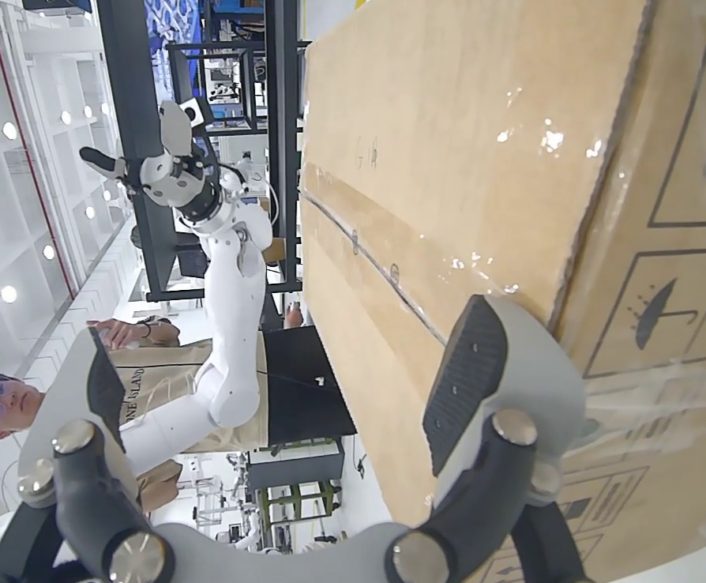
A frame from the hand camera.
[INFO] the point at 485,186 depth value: 11 cm
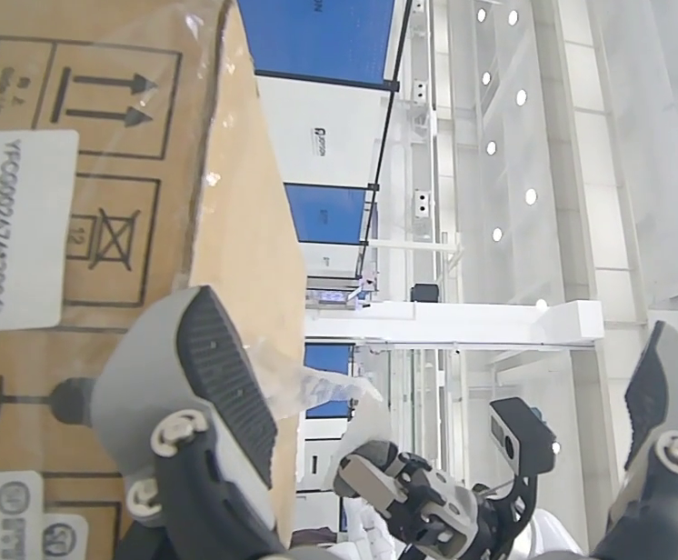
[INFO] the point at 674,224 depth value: 358 cm
